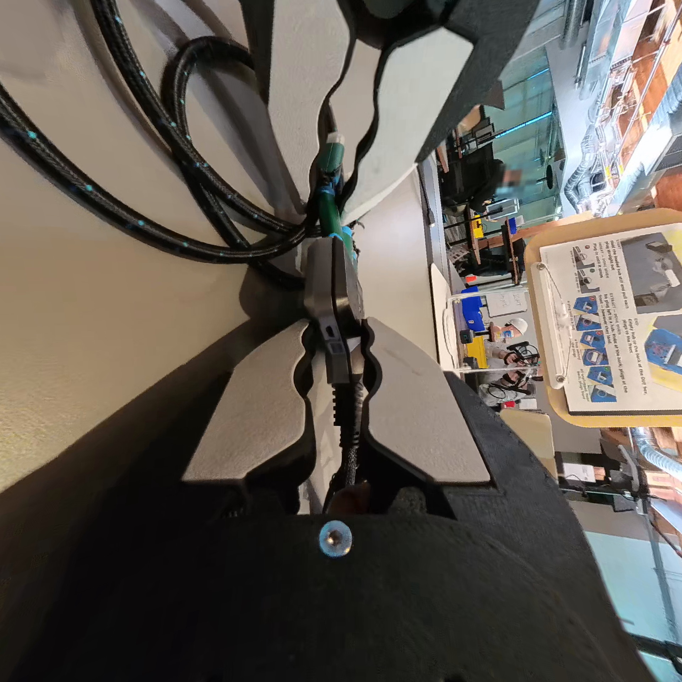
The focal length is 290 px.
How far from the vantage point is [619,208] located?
176.21 inches

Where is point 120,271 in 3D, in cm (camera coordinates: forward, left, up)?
(9.3, 7.1, 2.2)

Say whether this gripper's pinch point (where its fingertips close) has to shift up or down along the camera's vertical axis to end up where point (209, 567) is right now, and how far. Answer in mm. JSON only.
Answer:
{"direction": "down", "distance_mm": 45}

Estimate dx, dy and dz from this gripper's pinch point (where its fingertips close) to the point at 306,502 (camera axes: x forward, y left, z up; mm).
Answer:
(9, 18, -95)

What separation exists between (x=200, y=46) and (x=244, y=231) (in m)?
0.075

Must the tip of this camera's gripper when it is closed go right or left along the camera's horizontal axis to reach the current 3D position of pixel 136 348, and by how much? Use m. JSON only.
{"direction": "left", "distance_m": 0.066}

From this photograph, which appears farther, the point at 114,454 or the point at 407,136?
the point at 407,136

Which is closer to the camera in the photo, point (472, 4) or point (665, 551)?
point (472, 4)

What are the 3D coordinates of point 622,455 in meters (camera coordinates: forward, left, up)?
(1.302, -1.280, -0.523)

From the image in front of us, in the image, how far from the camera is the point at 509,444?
0.071 metres

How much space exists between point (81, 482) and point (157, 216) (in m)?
0.088

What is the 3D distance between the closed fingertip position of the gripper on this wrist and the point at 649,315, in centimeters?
56.0

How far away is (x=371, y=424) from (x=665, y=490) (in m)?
7.243

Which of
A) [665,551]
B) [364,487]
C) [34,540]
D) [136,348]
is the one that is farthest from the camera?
[665,551]

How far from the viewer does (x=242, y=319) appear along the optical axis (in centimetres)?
13.2

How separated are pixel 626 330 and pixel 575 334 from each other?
64 mm

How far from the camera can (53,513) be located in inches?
2.86

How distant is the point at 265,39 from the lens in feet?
0.330

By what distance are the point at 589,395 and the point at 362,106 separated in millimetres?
519

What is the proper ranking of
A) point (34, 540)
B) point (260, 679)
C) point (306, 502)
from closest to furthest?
point (260, 679), point (34, 540), point (306, 502)

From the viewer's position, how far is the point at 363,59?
0.324 metres

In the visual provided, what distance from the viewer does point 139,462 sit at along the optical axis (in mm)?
67

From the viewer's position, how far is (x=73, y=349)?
80 mm

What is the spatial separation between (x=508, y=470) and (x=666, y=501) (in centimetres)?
708.0

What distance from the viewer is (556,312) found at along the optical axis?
48.5 cm

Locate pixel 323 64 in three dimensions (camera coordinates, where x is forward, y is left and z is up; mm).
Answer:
(105, 6, 101)

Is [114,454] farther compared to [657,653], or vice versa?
[657,653]
